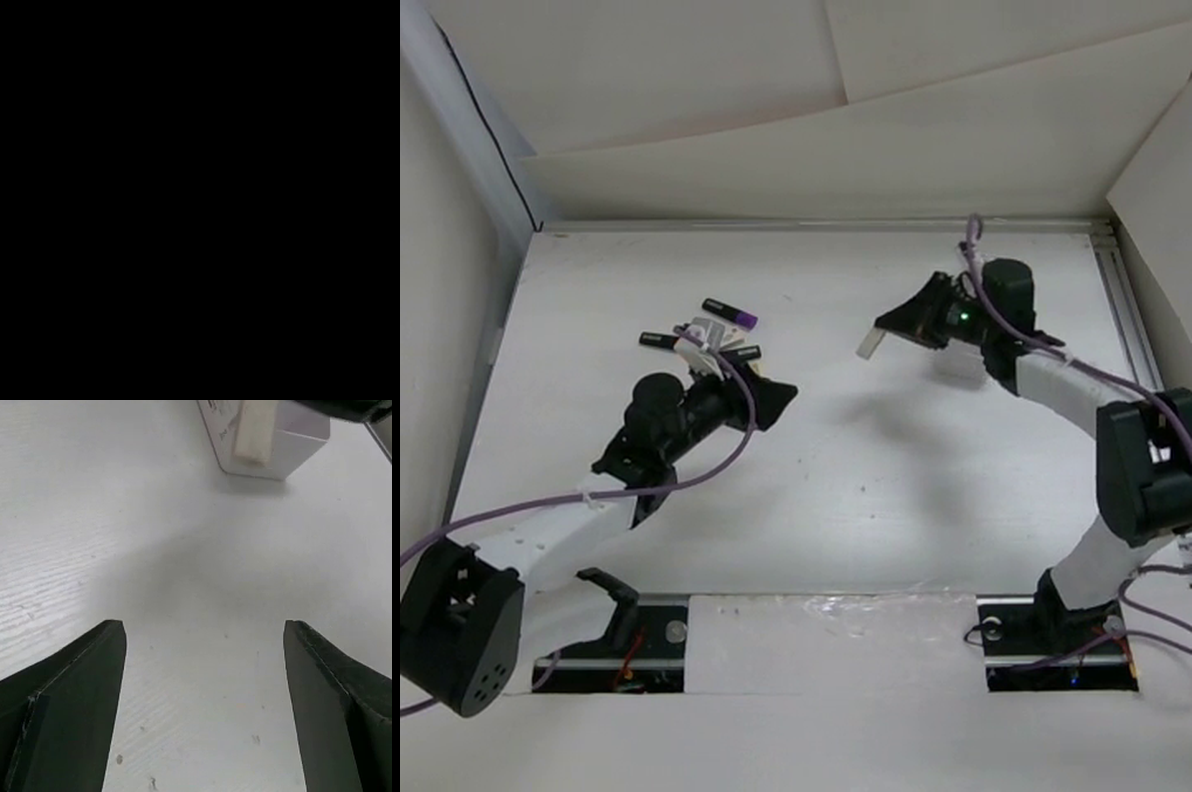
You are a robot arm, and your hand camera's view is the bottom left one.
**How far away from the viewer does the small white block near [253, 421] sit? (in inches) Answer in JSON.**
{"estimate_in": 10.0}

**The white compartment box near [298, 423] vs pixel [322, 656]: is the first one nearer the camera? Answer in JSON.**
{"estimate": false}

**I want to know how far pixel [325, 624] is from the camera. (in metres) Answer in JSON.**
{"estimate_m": 0.439}

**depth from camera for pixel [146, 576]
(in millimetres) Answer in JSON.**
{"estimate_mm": 358}

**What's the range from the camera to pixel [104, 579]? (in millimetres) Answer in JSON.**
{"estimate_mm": 339}

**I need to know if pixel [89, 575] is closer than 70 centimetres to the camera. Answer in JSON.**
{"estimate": true}

